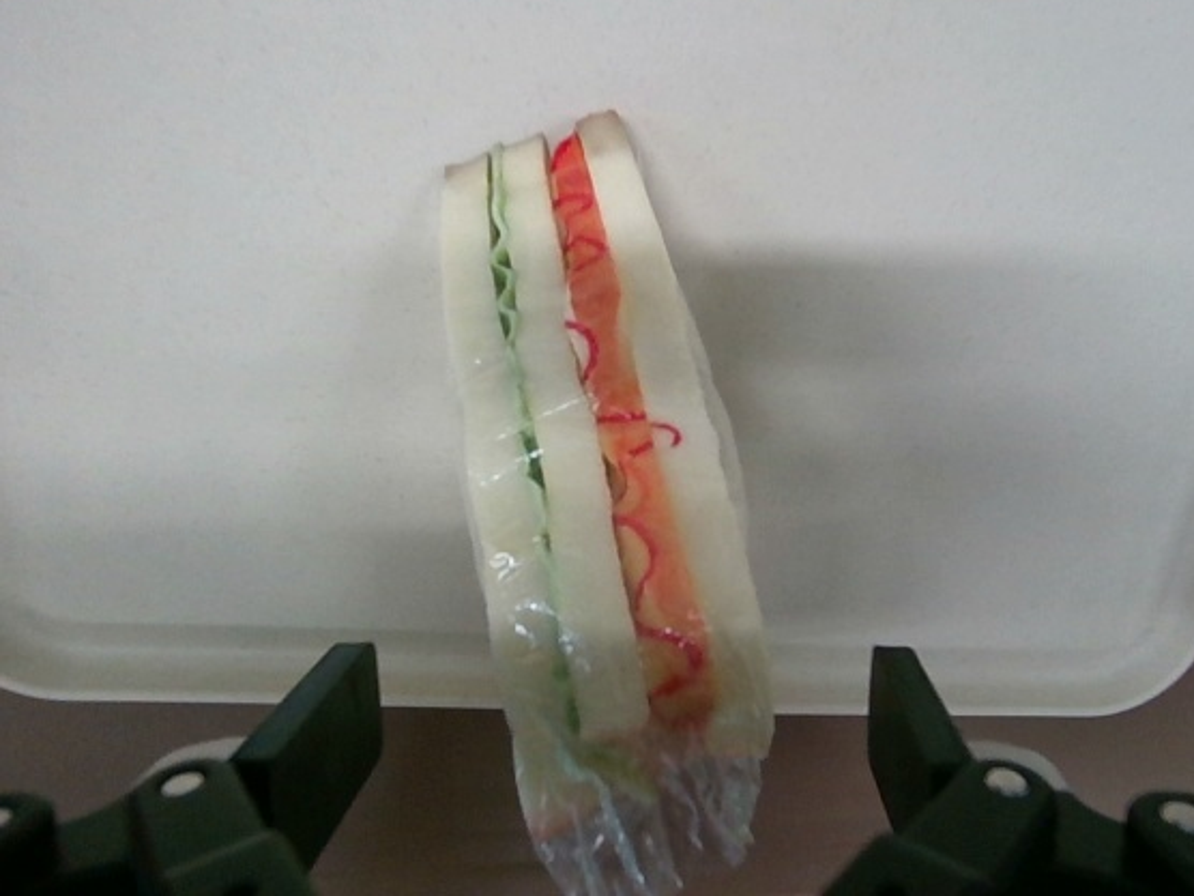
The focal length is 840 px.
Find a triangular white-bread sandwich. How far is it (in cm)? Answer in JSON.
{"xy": [699, 465], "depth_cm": 15.7}
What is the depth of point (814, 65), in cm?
20.6
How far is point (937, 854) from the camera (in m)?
0.09
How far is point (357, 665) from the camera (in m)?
0.14
